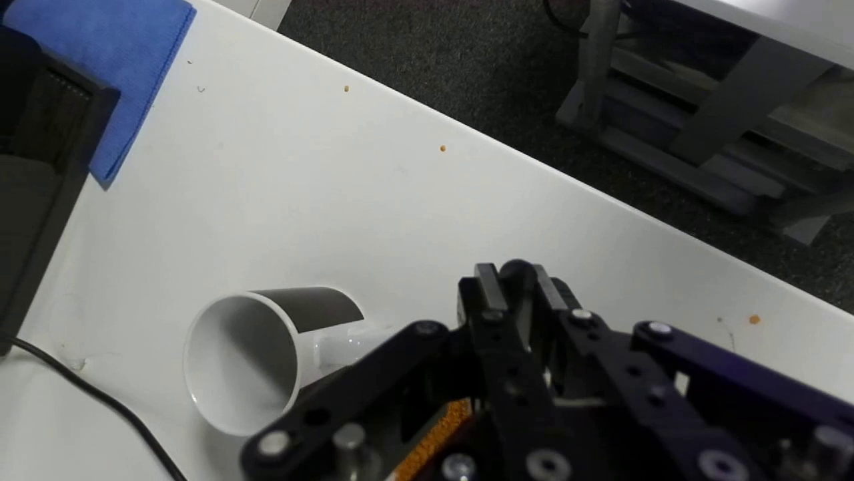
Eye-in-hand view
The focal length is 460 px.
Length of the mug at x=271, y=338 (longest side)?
12.1 cm.
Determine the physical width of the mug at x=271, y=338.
6.9 cm.
